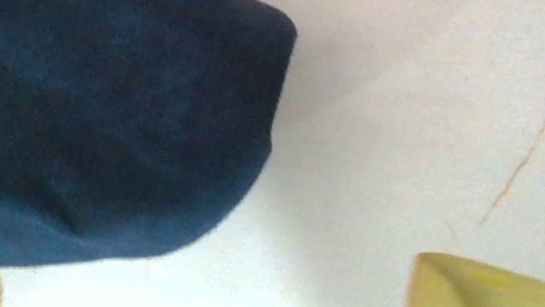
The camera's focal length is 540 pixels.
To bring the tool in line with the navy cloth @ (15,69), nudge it left.
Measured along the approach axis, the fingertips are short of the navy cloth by 9.1 cm.
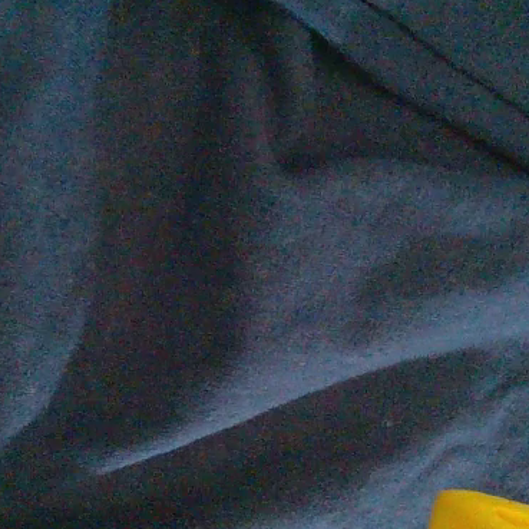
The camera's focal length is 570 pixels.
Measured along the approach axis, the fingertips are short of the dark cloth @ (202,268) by 6.3 cm.
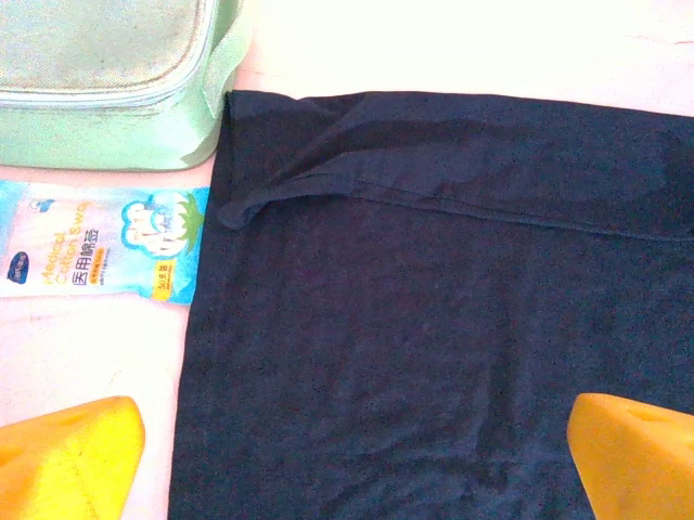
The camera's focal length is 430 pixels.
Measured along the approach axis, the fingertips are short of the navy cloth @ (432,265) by 21.9 cm.
